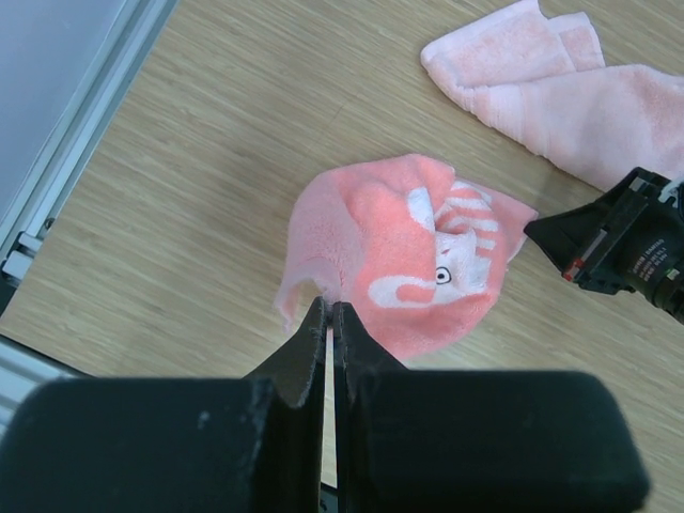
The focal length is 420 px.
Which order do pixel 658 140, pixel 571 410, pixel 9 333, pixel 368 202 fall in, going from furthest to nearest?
pixel 658 140
pixel 9 333
pixel 368 202
pixel 571 410

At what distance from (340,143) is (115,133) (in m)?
0.207

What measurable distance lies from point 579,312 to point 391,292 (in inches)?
9.03

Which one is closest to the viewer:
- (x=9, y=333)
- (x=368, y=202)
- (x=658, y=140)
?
(x=368, y=202)

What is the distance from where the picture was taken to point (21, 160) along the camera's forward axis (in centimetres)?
37.7

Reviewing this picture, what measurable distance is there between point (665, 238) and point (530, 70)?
0.218m

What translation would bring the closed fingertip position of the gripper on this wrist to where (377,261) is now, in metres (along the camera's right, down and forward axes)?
(0.030, -0.016, 0.171)

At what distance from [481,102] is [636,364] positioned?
1.041ft

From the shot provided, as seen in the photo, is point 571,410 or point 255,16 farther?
point 255,16

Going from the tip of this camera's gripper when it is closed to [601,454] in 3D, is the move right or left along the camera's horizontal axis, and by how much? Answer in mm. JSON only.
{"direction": "right", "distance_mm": 22}

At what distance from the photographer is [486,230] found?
15.08 inches

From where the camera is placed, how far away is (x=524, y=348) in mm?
422

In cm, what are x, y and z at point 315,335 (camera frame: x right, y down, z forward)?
(-0.7, 2.0, 11.0)

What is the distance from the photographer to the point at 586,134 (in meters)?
0.409

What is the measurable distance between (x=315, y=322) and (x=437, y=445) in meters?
0.093

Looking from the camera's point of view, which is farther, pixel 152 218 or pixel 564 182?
pixel 564 182

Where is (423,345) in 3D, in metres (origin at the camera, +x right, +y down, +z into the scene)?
(0.067, 0.072, 0.347)

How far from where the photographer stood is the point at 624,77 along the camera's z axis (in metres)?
0.422

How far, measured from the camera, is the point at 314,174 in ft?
1.316

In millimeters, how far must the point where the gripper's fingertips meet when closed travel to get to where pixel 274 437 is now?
109

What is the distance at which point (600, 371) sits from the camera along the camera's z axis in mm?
431

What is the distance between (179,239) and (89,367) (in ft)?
0.459

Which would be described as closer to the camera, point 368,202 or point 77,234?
point 368,202

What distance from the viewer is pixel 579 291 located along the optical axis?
1.411 feet

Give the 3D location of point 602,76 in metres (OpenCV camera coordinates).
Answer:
(0.262, -0.184, 0.419)

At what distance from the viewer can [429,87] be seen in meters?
0.415

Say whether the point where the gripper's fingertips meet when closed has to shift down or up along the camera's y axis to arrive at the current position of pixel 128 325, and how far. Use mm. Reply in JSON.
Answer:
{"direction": "down", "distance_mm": 43}
